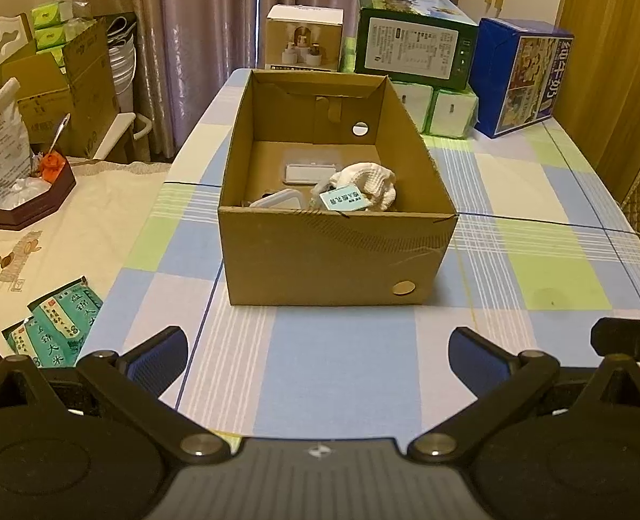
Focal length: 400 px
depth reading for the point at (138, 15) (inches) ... 52.4
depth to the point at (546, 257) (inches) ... 19.5
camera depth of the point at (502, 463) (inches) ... 2.1
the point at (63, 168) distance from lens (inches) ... 35.7
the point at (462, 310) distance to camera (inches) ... 16.8
